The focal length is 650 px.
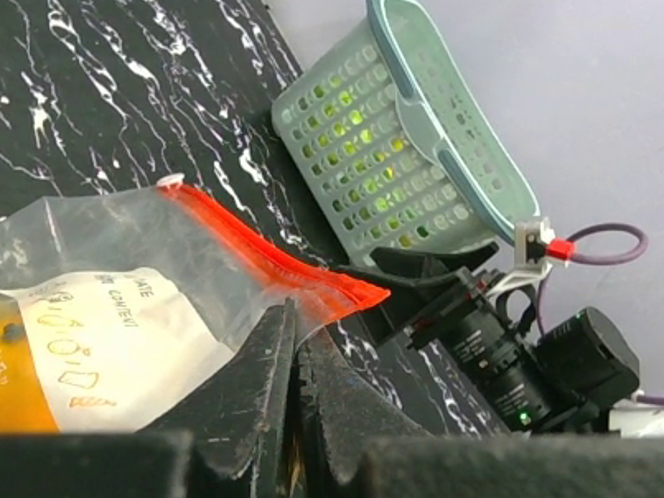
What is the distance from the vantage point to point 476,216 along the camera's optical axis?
58.3 cm

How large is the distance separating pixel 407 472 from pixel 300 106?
661 millimetres

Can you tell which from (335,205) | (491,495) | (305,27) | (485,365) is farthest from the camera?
(305,27)

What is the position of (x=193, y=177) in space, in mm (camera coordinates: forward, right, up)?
(553, -120, 62)

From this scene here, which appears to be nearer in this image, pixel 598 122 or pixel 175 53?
pixel 175 53

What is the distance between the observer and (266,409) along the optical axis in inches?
3.46

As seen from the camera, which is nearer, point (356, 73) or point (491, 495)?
point (491, 495)

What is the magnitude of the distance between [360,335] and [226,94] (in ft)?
0.93

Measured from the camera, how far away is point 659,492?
0.107ft

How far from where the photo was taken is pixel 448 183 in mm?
594

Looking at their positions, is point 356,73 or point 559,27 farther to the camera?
point 559,27

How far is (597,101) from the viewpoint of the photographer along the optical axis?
0.77 meters

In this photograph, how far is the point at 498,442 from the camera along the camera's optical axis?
0.03m

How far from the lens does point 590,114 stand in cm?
78.0

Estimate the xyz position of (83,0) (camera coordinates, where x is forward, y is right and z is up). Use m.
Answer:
(0.543, -0.215, 0.214)

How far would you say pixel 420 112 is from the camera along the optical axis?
0.59m

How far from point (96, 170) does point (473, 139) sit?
459 mm

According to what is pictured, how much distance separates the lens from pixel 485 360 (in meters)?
0.55

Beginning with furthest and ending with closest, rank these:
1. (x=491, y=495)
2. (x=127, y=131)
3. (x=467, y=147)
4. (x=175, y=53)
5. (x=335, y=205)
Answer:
(x=467, y=147) > (x=335, y=205) > (x=175, y=53) > (x=127, y=131) > (x=491, y=495)

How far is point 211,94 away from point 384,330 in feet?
0.95

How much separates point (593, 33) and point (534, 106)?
0.10 metres

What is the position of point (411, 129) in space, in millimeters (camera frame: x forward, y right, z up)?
(600, 73, 110)

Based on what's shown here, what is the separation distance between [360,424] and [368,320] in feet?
1.59
